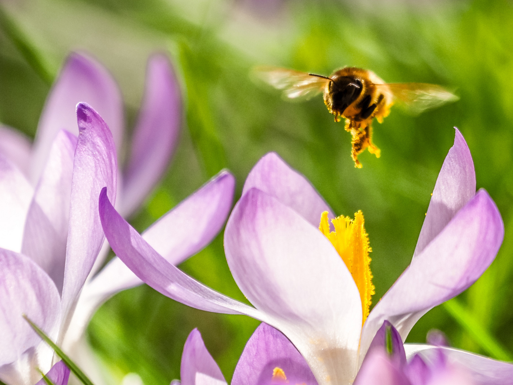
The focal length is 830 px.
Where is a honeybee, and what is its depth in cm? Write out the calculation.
Location: (356, 97)
Edge pixels: (255, 73), (456, 99)
Size in the image = sqrt((456 - 255)^2 + (99 - 73)^2) = 203 px
Physical size: about 2.3 cm
Distance = focal length * physical size / size in the image = 830 * 2.3 / 203 = 9.4 cm
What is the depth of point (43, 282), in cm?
6.3
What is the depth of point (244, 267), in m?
0.062
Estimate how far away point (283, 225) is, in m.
0.061
